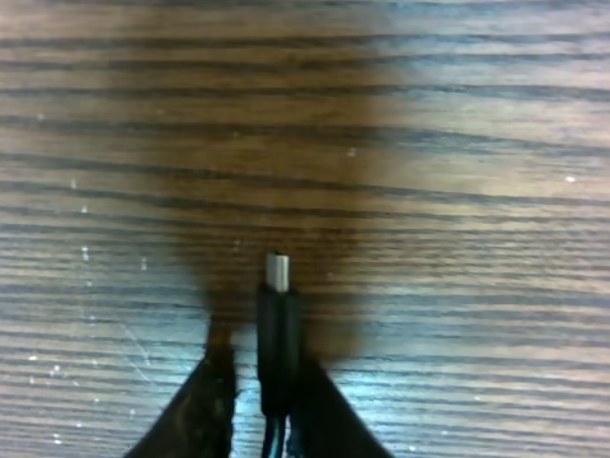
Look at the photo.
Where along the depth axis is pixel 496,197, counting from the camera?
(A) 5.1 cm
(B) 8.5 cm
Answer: B
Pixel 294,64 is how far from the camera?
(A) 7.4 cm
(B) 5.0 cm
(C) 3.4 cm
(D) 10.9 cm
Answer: A
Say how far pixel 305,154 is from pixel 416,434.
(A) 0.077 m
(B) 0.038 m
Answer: A
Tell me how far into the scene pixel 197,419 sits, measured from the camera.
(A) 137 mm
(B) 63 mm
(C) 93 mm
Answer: B
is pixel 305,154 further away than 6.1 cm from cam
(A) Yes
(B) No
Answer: A
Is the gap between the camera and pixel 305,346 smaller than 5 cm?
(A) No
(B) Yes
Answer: A
